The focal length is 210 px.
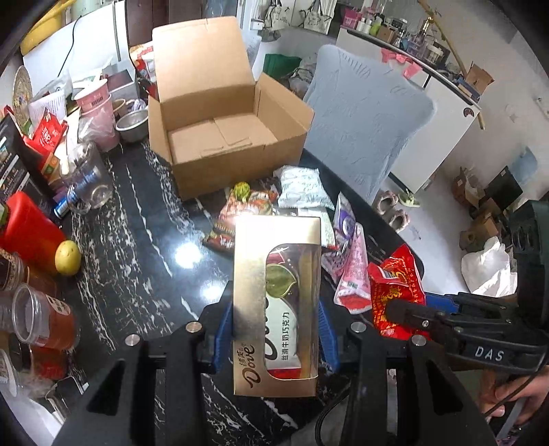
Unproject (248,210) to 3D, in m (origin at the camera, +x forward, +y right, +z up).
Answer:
(0.274, -0.033, 0.028)

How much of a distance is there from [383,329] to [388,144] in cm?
60.9

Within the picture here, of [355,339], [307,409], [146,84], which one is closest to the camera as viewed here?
[355,339]

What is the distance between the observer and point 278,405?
0.203m

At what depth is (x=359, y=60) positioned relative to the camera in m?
0.491

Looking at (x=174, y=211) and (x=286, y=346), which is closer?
(x=286, y=346)

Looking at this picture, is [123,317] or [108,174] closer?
[123,317]

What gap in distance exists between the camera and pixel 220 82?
1.250 feet

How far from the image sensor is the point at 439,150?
1.059 metres

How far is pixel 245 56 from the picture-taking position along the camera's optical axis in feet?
1.254

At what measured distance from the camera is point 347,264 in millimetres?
306

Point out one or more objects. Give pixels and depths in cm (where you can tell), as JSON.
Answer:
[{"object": "glass jar", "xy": [86, 182]}, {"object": "lemon", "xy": [68, 253]}, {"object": "open cardboard box", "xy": [220, 137], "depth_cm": 41.6}, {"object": "black marble table", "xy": [137, 247], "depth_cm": 28.1}, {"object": "pale blue chair", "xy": [364, 127], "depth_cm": 57.5}, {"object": "red container", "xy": [27, 230]}]

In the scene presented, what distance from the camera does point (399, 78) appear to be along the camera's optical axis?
45.4cm

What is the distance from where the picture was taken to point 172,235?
300 millimetres

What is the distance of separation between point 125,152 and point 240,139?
0.910ft

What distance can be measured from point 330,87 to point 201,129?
465 mm

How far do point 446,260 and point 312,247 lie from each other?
1.751 metres

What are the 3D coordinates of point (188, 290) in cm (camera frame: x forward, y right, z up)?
(26.5, -11.6, -8.0)
